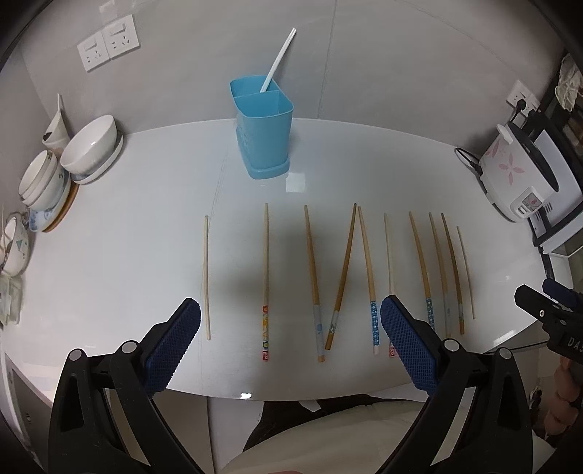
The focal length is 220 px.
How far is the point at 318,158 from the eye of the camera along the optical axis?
425 mm

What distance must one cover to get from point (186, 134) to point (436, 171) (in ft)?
1.997

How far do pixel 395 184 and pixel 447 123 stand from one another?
0.300 meters

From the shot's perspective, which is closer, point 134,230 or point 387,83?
point 134,230

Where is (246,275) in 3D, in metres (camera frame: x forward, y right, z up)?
(0.316, -0.061, -0.051)

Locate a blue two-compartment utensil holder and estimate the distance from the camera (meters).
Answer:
[263,128], 0.292 meters

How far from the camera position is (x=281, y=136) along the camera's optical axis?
1.050 feet

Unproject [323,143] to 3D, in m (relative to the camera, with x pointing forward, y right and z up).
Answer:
(0.446, 0.074, 0.207)

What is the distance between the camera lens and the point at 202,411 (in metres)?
0.755

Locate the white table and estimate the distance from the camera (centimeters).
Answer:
(128, 233), 33.3 centimeters

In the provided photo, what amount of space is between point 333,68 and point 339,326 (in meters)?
0.478

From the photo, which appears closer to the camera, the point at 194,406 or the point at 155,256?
the point at 155,256

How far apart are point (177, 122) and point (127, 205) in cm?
25.2

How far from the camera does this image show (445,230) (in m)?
0.370

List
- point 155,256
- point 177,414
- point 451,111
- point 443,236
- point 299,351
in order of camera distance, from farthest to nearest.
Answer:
point 177,414 → point 451,111 → point 443,236 → point 155,256 → point 299,351

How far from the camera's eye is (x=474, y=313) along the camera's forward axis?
0.973 feet

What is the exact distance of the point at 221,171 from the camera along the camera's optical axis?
399mm

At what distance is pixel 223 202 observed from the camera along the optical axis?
1.210 feet

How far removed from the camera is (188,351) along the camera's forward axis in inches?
10.30
